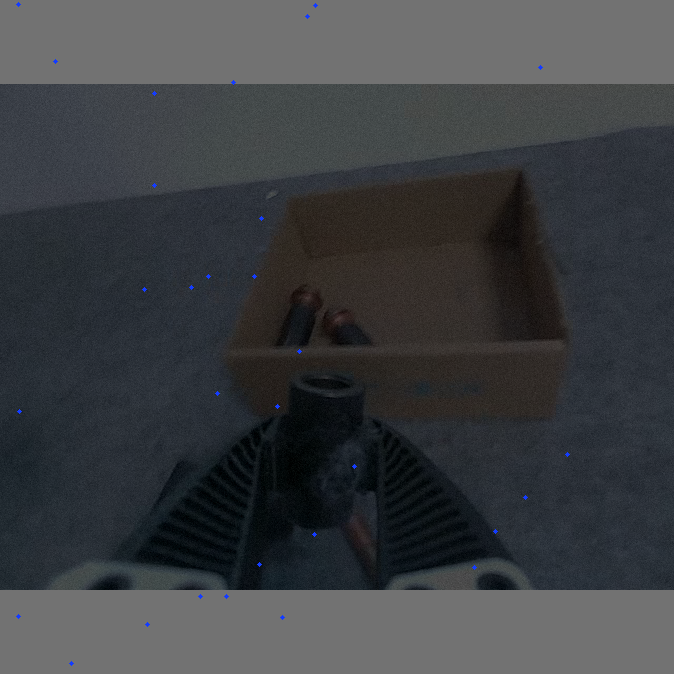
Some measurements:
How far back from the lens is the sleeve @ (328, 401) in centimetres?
10.4 cm
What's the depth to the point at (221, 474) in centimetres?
9.6 cm
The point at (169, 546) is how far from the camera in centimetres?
8.1 cm
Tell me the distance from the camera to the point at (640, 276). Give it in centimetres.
27.9 cm
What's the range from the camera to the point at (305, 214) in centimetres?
33.0 cm
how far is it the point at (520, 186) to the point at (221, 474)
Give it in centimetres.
26.4 cm
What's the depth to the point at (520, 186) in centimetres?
29.1 cm
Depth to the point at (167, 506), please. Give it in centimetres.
8.6 cm
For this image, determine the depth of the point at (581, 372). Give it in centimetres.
24.0 cm
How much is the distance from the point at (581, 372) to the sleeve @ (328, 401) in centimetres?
18.3 cm
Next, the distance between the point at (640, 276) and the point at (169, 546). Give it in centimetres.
29.1 cm
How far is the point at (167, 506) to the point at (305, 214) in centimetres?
27.0 cm
